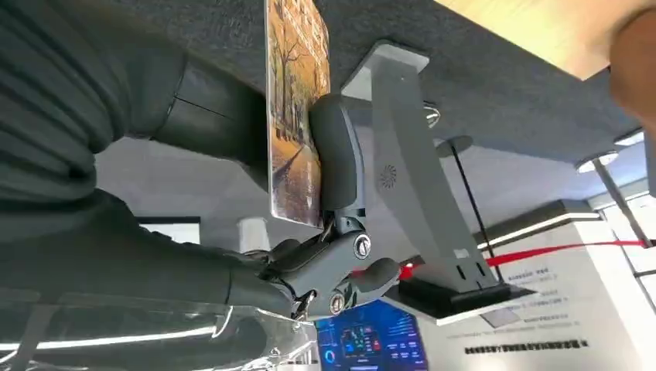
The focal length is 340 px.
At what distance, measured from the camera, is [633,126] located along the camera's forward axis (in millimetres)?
2782

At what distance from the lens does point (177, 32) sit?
3.818 ft
